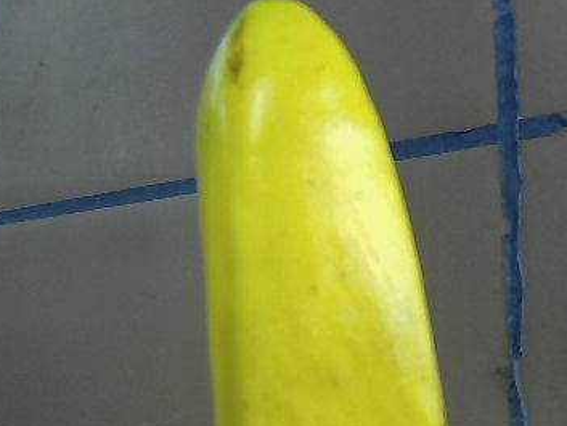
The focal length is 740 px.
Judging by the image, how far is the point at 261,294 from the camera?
10.0 centimetres

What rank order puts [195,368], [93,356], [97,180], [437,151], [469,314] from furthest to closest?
1. [97,180]
2. [93,356]
3. [195,368]
4. [437,151]
5. [469,314]

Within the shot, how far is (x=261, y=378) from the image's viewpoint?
0.10m

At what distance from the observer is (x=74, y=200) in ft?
1.61

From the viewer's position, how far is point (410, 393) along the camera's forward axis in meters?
0.10

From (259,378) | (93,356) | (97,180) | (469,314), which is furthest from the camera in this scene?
(97,180)

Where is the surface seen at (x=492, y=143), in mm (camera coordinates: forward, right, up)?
(352, 97, 32)

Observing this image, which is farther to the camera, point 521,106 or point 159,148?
point 159,148

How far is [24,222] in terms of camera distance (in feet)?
1.67

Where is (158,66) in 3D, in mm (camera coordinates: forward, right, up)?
(479, -80, 92)

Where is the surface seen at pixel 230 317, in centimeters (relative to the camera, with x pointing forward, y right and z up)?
(10.2, -0.7, -1.4)

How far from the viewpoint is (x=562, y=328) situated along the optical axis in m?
0.32

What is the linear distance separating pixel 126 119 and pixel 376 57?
0.17 meters

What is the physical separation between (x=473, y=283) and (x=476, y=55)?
0.11 m

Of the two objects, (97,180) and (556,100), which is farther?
(97,180)

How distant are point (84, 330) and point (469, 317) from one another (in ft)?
0.80

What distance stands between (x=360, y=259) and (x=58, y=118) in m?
0.45

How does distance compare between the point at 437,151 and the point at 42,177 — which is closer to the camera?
the point at 437,151

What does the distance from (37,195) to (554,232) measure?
1.119ft

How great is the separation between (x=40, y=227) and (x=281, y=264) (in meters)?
0.43

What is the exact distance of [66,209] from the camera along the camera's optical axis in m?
0.49

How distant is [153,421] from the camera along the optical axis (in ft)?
1.36

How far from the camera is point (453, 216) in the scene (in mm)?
353
